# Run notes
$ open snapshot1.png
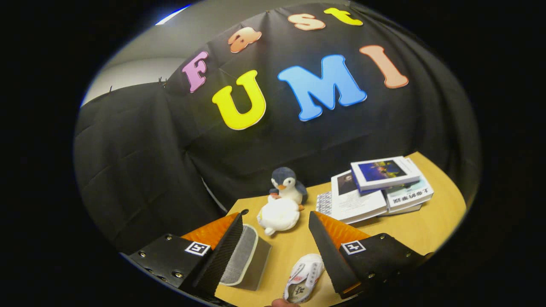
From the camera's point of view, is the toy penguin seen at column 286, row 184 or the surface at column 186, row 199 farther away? the surface at column 186, row 199
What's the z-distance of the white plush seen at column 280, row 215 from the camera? 46.3 centimeters
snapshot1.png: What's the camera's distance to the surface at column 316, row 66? 48.8 centimeters
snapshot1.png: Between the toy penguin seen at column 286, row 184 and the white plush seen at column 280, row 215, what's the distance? 14.1 centimeters
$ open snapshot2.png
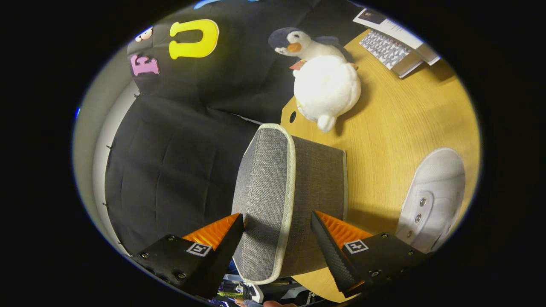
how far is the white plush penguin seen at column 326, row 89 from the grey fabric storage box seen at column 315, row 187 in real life 19.4 centimeters
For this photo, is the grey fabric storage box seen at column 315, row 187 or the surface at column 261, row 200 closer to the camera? the surface at column 261, row 200
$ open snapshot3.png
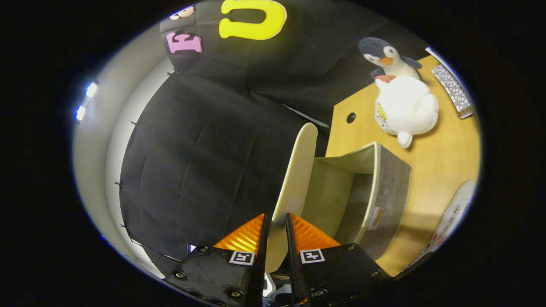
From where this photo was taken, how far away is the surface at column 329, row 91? 63.4 centimeters
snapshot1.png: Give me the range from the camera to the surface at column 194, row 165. 106.4 centimeters
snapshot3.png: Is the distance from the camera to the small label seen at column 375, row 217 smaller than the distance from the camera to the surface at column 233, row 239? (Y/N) N
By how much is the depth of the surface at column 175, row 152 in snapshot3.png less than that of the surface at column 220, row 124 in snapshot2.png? 20.3 centimeters
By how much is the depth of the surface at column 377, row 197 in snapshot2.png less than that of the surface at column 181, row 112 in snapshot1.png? 72.4 centimeters
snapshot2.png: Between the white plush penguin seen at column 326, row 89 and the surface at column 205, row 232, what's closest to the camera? the surface at column 205, row 232
